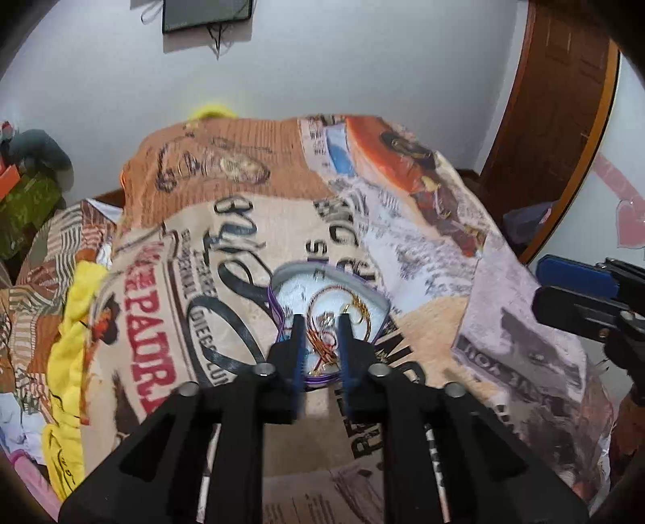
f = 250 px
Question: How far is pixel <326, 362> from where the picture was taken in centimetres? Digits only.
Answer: 17.0

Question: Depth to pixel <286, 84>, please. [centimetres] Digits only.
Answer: 100.4

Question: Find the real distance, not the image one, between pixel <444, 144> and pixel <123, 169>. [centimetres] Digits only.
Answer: 194.6

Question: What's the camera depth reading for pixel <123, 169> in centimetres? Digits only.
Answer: 36.2

